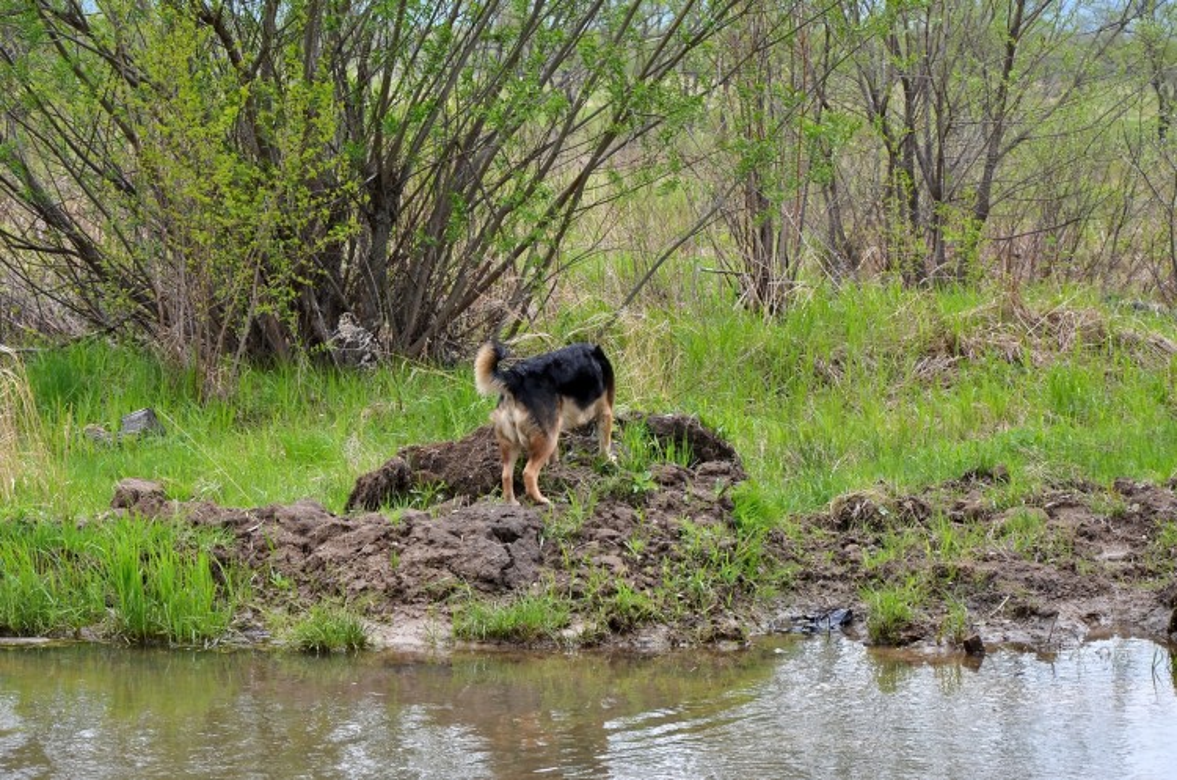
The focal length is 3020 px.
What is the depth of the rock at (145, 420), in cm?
2040.6
